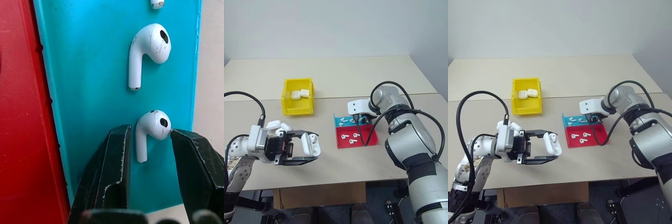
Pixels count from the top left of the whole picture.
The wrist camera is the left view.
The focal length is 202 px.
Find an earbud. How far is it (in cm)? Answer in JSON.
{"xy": [150, 132], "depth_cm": 9.4}
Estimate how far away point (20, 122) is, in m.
0.09
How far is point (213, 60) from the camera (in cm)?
11.4
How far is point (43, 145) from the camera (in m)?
0.09
